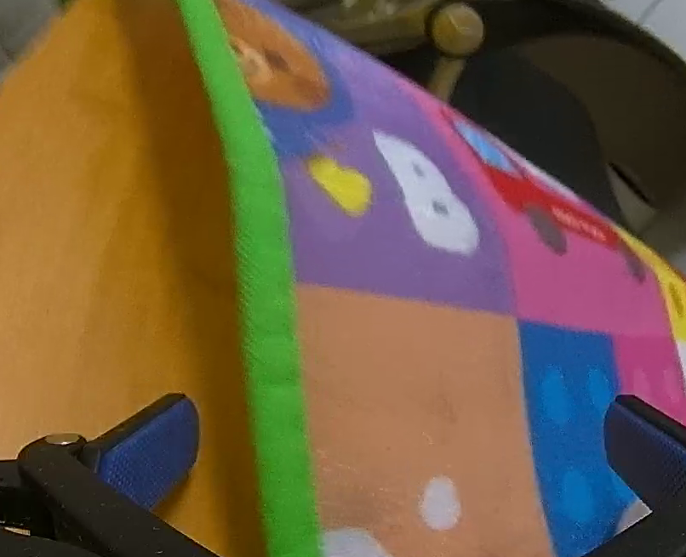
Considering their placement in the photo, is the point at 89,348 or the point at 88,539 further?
the point at 89,348

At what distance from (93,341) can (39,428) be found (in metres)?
0.03

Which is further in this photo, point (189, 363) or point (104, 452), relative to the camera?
point (189, 363)

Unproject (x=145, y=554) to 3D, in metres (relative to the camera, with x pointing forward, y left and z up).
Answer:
(0.069, 0.024, -0.033)

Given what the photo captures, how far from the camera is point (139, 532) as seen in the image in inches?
2.89

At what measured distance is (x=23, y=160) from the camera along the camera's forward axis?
195mm

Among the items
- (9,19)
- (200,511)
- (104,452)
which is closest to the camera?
(104,452)

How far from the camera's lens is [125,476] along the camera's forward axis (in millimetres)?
107

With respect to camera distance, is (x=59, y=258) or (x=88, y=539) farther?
(x=59, y=258)

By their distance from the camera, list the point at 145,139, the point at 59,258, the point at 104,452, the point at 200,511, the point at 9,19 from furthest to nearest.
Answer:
1. the point at 9,19
2. the point at 145,139
3. the point at 59,258
4. the point at 200,511
5. the point at 104,452

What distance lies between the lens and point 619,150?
5.130 ft

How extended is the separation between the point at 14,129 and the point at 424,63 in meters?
0.52

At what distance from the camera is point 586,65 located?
4.666ft

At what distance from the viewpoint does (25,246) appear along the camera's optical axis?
0.18 m

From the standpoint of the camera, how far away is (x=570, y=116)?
1.00 metres

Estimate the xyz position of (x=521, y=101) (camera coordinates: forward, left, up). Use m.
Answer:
(0.900, -0.264, 0.264)

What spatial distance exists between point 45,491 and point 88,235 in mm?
125

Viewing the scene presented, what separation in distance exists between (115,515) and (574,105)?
3.666 feet

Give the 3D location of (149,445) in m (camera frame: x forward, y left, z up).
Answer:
(0.117, 0.038, -0.032)

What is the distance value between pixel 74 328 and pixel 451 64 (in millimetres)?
542

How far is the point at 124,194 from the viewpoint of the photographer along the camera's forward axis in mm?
210

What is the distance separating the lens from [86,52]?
24.6 centimetres

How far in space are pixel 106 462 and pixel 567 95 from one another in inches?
43.69
